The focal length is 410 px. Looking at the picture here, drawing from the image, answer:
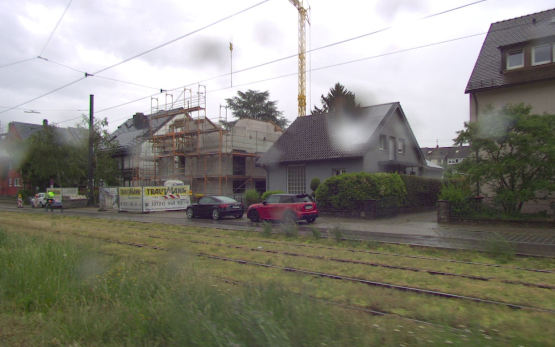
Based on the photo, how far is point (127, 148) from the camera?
4648cm

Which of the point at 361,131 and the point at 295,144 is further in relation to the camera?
the point at 295,144

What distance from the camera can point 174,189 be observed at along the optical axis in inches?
1202

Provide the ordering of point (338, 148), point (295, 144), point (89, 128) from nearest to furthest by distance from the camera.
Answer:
1. point (338, 148)
2. point (295, 144)
3. point (89, 128)

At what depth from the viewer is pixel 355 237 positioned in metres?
11.2

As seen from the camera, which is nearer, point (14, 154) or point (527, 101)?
point (527, 101)

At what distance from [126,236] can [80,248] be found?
2504 millimetres

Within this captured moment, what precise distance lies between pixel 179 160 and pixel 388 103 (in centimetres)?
2480

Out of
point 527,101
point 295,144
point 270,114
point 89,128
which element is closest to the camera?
point 527,101

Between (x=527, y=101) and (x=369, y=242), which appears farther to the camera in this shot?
(x=527, y=101)

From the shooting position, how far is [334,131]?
30921 millimetres

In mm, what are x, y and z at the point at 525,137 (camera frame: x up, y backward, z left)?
(1440, -16848, -10300)

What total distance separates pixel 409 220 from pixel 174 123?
119 ft

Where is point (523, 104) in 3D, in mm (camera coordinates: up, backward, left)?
(3216, -19546, -11837)

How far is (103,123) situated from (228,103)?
1329 inches

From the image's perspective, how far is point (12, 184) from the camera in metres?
65.2

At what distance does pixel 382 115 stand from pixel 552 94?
36.9 ft

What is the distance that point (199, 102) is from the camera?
1449 inches

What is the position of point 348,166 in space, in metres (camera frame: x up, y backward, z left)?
(0.47, -27.86, -4.82)

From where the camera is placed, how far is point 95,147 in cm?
4443

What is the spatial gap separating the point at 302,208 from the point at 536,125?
1057cm

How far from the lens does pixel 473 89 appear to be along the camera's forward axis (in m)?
22.1

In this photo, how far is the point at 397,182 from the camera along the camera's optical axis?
78.9ft
